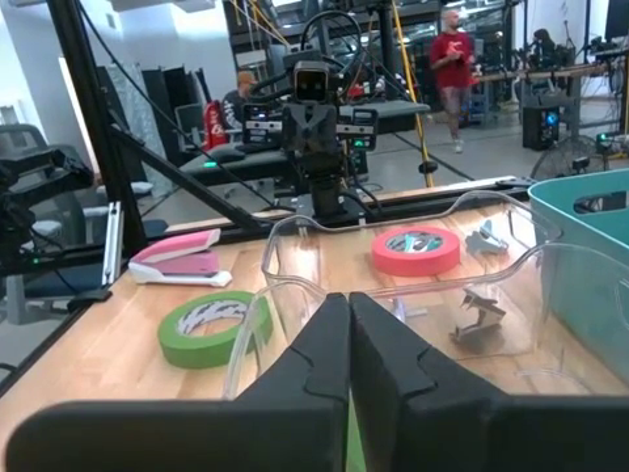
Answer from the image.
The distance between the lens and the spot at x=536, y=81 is 4.5 m.
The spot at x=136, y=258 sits 0.6 m from the camera.
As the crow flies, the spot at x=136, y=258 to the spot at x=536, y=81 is 4.9 m.
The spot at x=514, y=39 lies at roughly 4.7 m from the camera.
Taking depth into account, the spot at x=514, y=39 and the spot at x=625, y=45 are 1.4 m apart.
